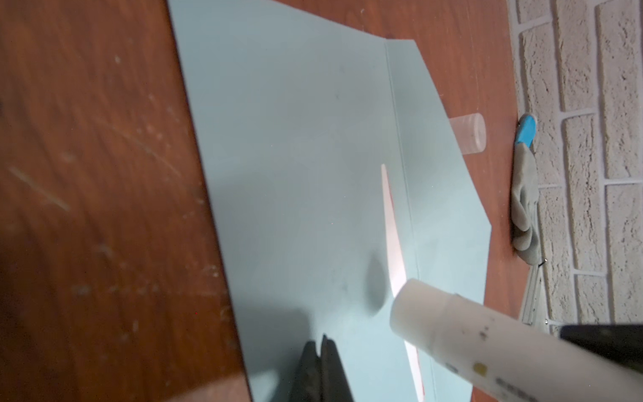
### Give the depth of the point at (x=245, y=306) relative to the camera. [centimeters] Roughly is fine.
Approx. 8 cm.

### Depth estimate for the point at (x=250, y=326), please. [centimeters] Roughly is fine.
Approx. 9 cm.

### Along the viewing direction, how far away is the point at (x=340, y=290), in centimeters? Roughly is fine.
Approx. 12 cm.

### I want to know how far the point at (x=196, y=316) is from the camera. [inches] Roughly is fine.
Approx. 3 in.

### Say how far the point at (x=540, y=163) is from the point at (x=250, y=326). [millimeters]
Approx. 618 mm.

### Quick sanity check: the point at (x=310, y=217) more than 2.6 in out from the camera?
Yes.

